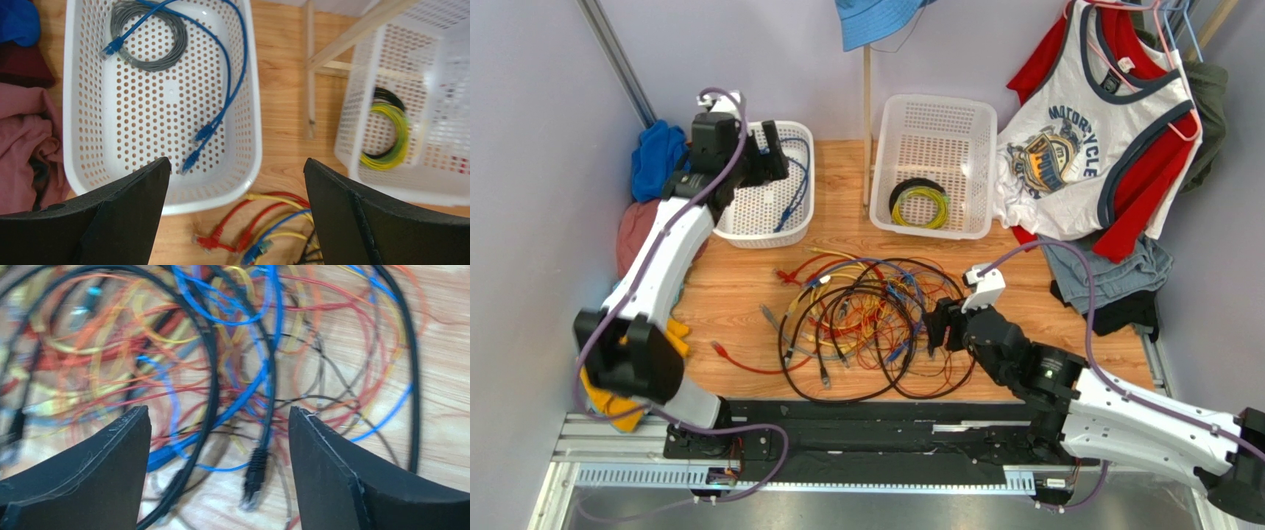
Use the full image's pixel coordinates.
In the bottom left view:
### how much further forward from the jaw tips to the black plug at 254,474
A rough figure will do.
0.03 metres

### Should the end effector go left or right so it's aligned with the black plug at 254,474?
right

